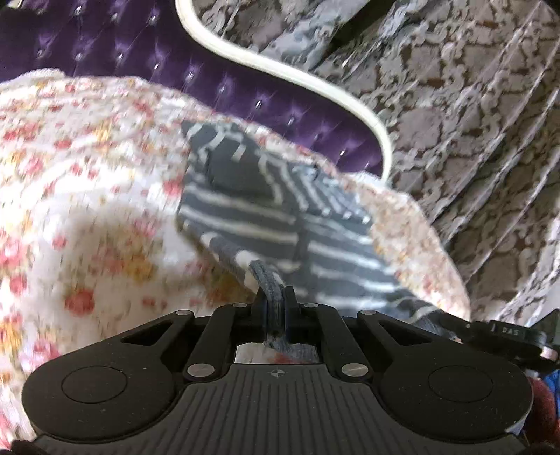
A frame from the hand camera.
### how far away is the floral bedspread at (x=87, y=182) from the camera in this shot
A rough figure will do.
The estimated depth of the floral bedspread at (x=87, y=182) from the camera is 19 centimetres.

### How far is the spot at pixel (x=205, y=112) from where the picture was taken? A rough figure will do.
The camera is separated from the spot at pixel (x=205, y=112) by 48 centimetres.

### Estimate depth: the purple tufted headboard at (x=139, y=63). A rough figure will do.
The camera is separated from the purple tufted headboard at (x=139, y=63) by 43 centimetres.

### What's the depth of the spot at pixel (x=392, y=235) in this frame? A rough figure will do.
The spot at pixel (x=392, y=235) lies at roughly 53 centimetres from the camera.

### Which of these is closer to the viewer: the spot at pixel (x=200, y=110) or the spot at pixel (x=411, y=189)?
For the spot at pixel (x=200, y=110) versus the spot at pixel (x=411, y=189), closer to the camera is the spot at pixel (x=200, y=110).

### In this picture, how far from the camera is the spot at pixel (x=426, y=283)? A rough figure will do.
The spot at pixel (x=426, y=283) has a depth from the camera of 46 centimetres.

### depth of the spot at pixel (x=317, y=328)
A rough figure will do.
The distance between the lens and the spot at pixel (x=317, y=328) is 9 centimetres.

